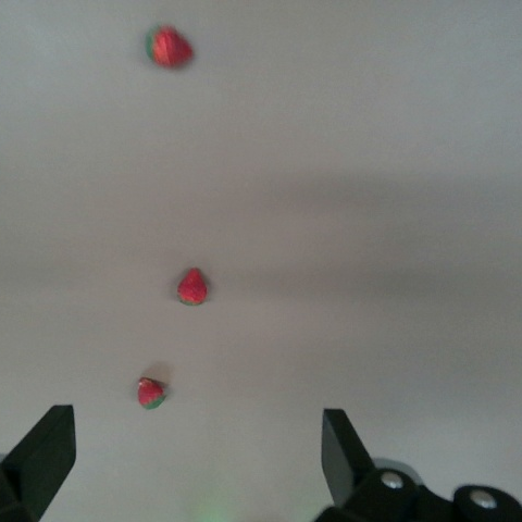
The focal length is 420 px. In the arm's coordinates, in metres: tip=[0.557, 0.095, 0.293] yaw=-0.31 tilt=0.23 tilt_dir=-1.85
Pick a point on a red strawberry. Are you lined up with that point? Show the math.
Red strawberry: at (191, 290)
Where the gripper would land: (214, 225)
Error right in the picture ≈ -0.025 m
Error up in the picture ≈ -0.067 m
Picture right, in the arm's axes = (cos(yaw), sin(yaw)) = (cos(-0.31), sin(-0.31)) = (0.952, -0.305)
Picture up, in the arm's axes = (-sin(yaw), cos(yaw)) = (0.305, 0.952)
Move = error right × picture right + error up × picture up = -0.025 × (0.952, -0.305) + (-0.067) × (0.305, 0.952) = (-0.044, -0.056) m
New position = tip + move = (0.557, 0.095) + (-0.044, -0.056) = (0.513, 0.039) m
Distance to move = √((-0.044)² + (-0.056)²) = 0.071 m
Lined up (within 0.02 m)? 0.071 ≥ 0.02, so no
